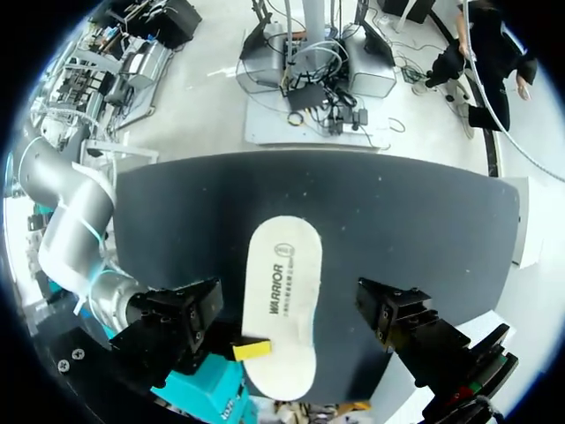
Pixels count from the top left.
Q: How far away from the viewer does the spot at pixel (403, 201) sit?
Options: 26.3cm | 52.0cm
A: 26.3cm
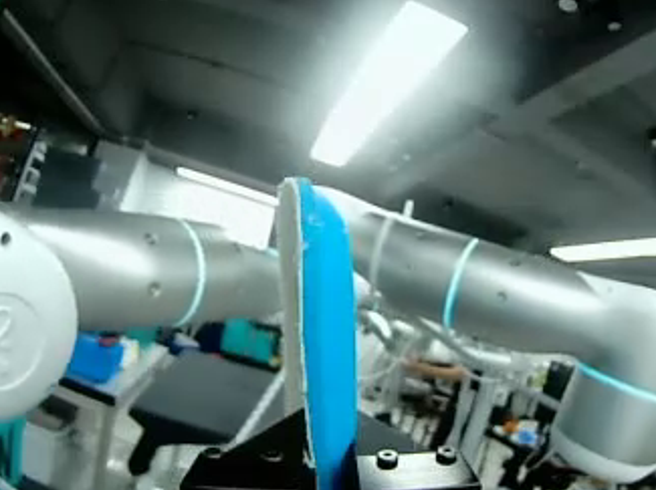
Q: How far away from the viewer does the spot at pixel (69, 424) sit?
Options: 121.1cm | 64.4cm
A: 121.1cm
